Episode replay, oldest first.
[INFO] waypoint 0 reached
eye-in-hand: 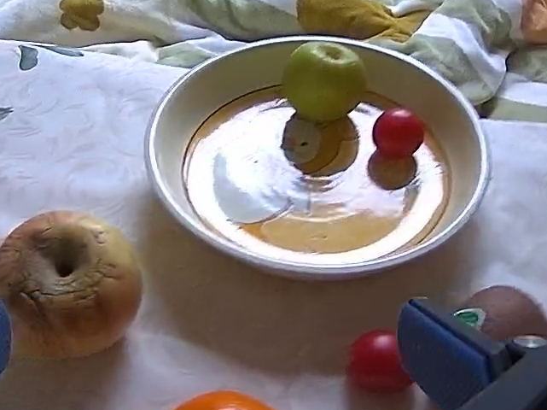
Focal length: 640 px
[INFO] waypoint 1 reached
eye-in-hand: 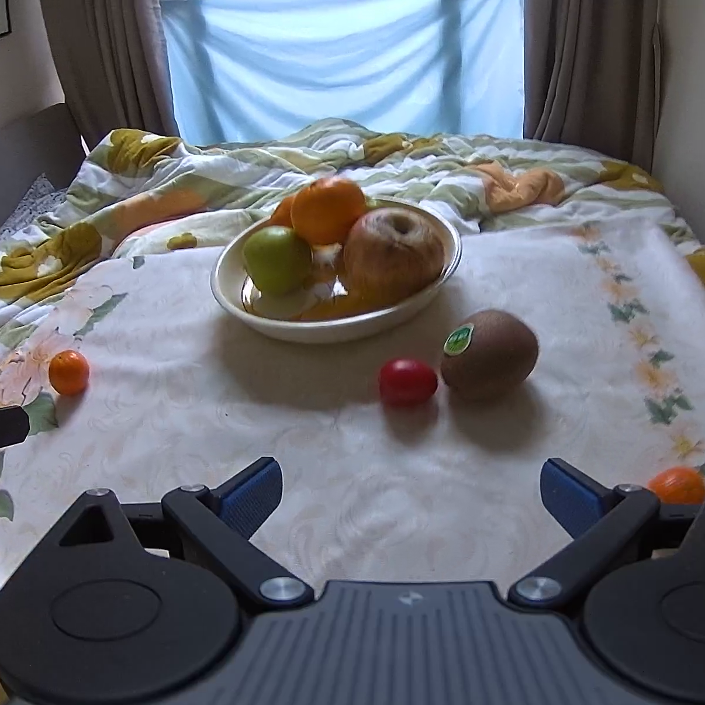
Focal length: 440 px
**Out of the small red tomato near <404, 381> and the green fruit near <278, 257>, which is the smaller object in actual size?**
the small red tomato

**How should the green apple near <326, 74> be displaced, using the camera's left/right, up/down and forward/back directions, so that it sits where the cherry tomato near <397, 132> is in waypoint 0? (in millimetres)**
right by 40 millimetres, down by 35 millimetres, back by 12 millimetres

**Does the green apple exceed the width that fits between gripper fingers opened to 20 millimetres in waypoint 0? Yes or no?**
yes

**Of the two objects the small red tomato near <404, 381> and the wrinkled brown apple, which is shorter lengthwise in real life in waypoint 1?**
the small red tomato

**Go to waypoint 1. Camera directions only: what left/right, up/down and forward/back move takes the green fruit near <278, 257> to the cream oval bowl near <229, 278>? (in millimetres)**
left by 49 millimetres, down by 9 millimetres, forward by 23 millimetres

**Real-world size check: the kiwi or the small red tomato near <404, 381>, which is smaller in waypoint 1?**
the small red tomato

